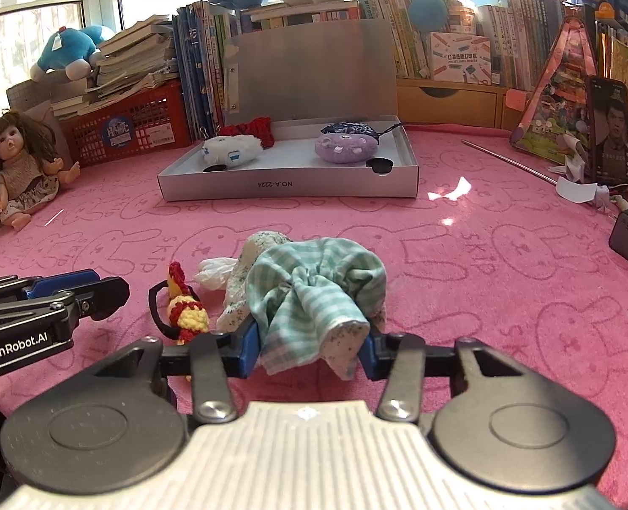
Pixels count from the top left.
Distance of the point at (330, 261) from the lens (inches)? 5.2 in.
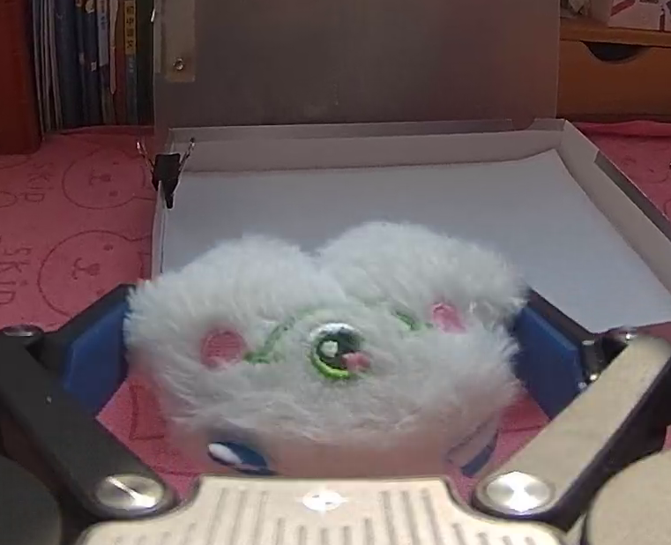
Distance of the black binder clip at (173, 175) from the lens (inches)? 15.1 in.
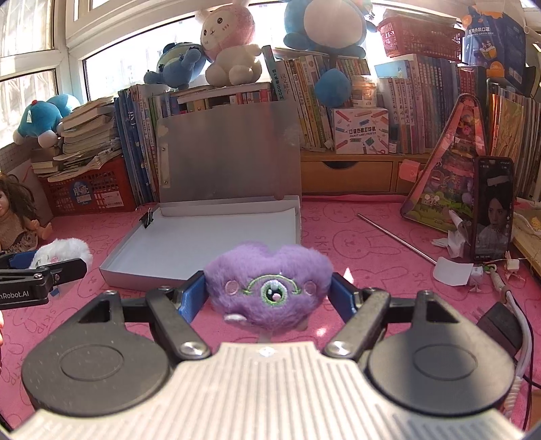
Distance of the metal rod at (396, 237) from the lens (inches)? 15.0 in.
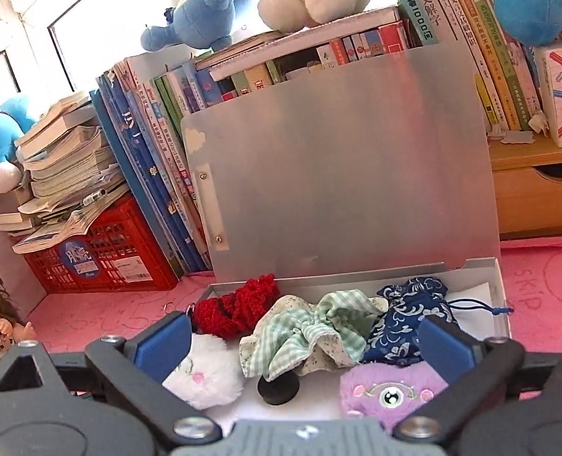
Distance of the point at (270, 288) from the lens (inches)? 14.5 in.
